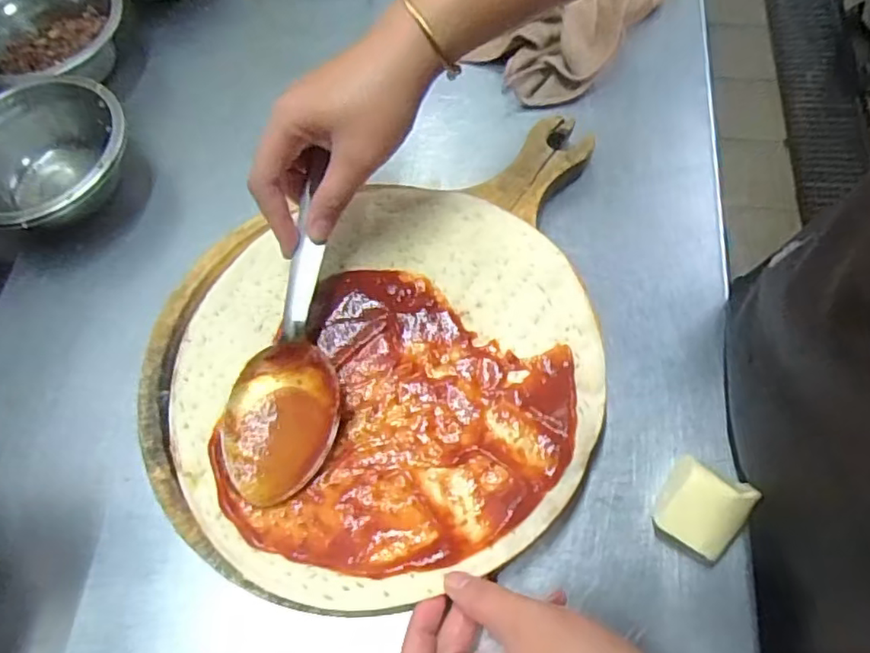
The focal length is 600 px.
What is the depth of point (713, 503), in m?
0.306
